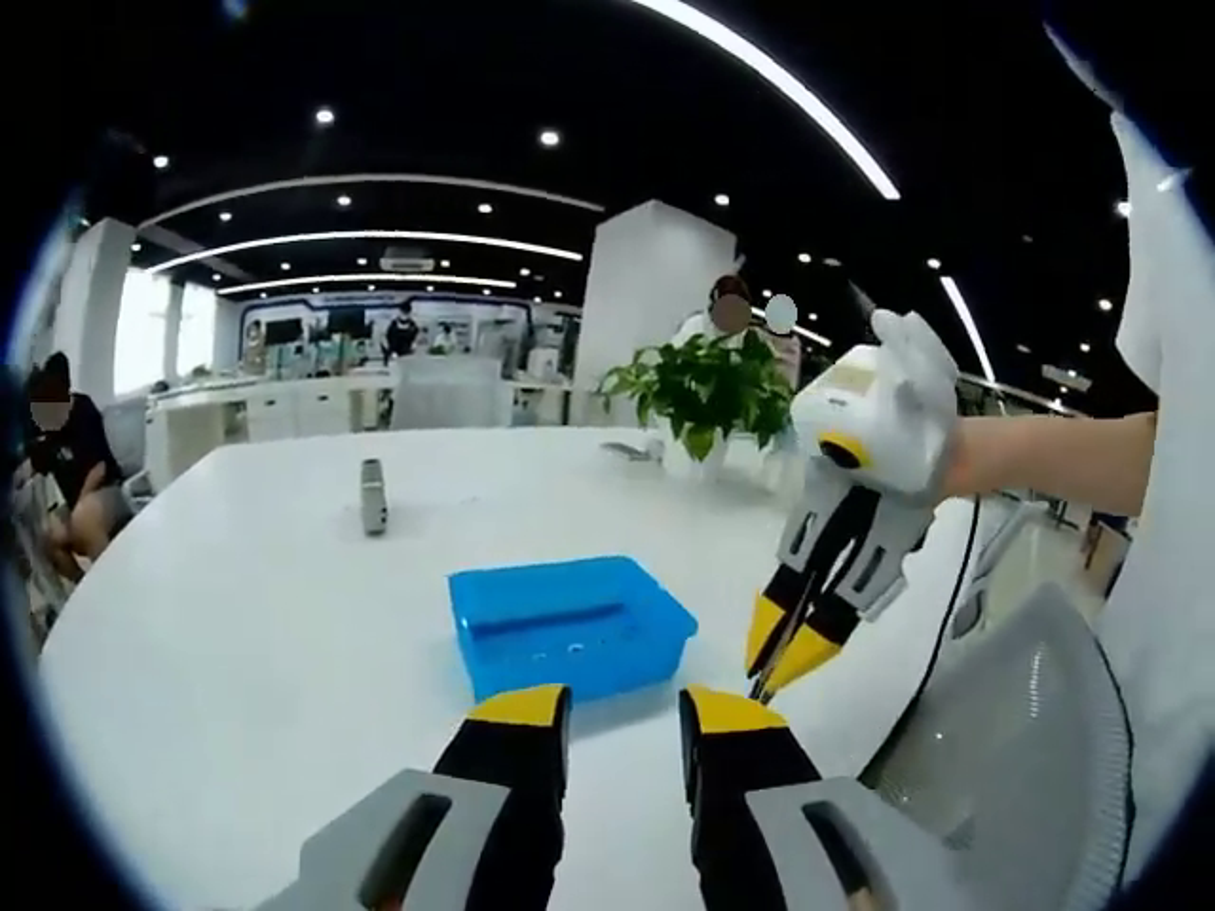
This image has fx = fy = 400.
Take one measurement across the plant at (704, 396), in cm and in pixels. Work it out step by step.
True size: about 31.4 cm
Opposite edges: (637, 411), (786, 379)
Apparent size = sqrt((786 - 637)^2 + (411 - 379)^2) = 152 px
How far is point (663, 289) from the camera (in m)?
2.856
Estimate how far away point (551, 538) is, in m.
0.512
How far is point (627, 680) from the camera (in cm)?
27.1
